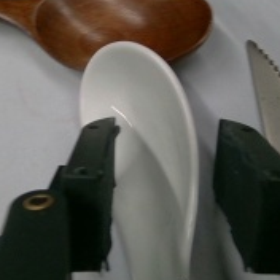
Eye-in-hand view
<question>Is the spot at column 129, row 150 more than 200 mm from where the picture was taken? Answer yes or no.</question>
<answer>no</answer>
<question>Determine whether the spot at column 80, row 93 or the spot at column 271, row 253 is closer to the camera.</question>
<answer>the spot at column 271, row 253</answer>
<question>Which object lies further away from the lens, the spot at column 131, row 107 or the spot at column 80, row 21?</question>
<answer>the spot at column 80, row 21</answer>
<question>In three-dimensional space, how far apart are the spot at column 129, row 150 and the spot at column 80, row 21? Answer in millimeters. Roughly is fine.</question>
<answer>54 mm</answer>
